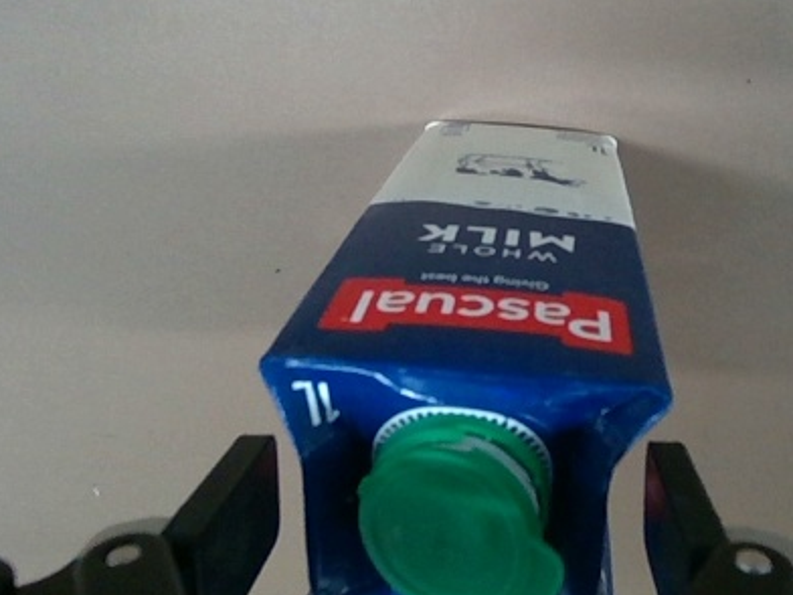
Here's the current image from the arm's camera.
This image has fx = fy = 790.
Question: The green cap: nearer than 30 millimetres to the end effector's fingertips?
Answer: No

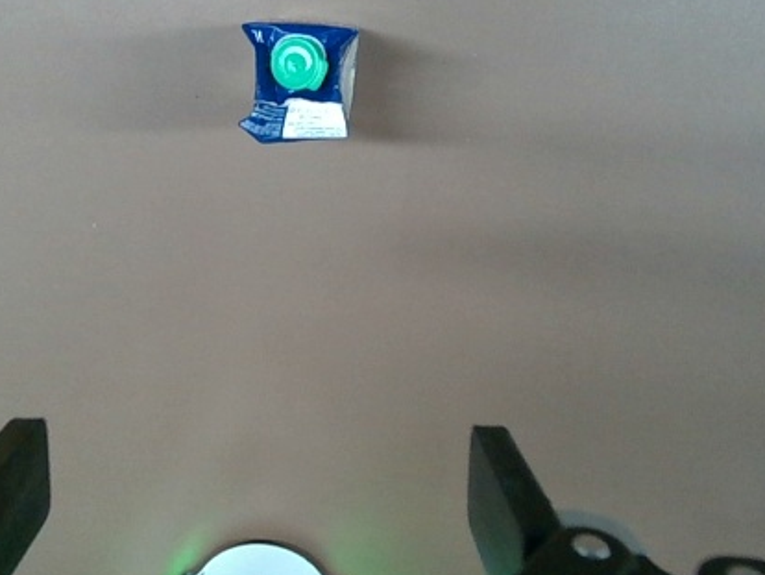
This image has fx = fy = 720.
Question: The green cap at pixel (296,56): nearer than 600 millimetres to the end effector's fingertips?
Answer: Yes

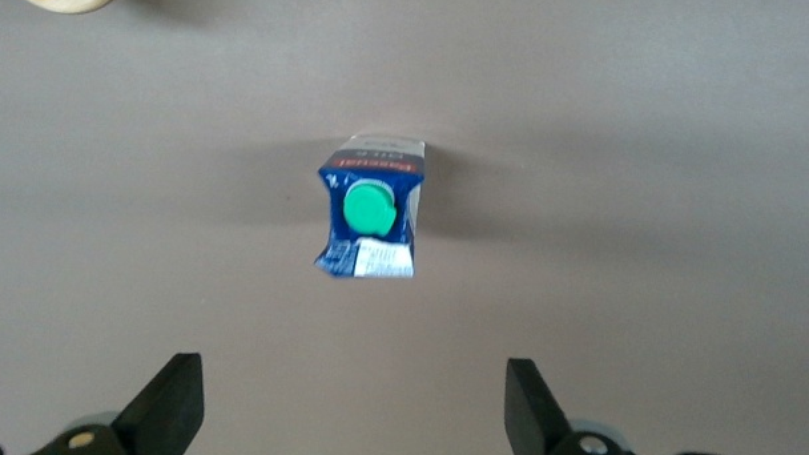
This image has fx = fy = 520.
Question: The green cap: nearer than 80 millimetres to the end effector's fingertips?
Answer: No

